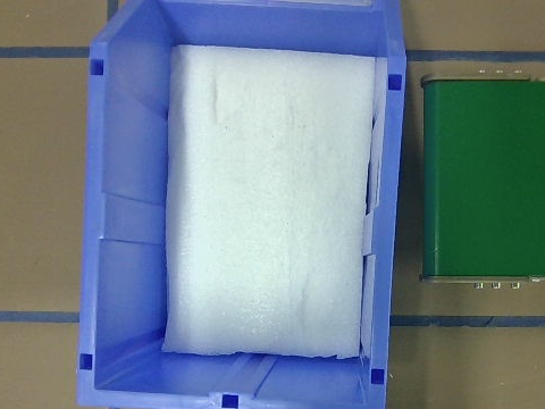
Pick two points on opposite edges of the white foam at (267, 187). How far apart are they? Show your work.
True span ≈ 25.4 cm
Opposite edges: (261, 352), (273, 50)
Apparent span = sqrt((273 - 261)^2 + (352 - 50)^2) = 302 px
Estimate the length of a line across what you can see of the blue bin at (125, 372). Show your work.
True span ≈ 20.0 cm
Opposite edges: (85, 199), (395, 211)
Apparent span = sqrt((395 - 85)^2 + (211 - 199)^2) = 310 px
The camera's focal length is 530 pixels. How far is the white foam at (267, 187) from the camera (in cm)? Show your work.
Distance = focal length * true span / apparent span = 530 * 25.4 / 302 = 44.6 cm
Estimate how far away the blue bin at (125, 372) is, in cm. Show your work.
Distance = focal length * true span / apparent span = 530 * 20.0 / 310 = 34.2 cm
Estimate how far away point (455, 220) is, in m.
0.405
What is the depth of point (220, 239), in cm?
44.3
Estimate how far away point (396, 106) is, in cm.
33.5
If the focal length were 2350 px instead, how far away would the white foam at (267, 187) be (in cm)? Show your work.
Distance = focal length * true span / apparent span = 2350 * 25.4 / 302 = 197.6 cm
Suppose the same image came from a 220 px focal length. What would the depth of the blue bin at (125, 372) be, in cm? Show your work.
Distance = focal length * true span / apparent span = 220 * 20.0 / 310 = 14.2 cm
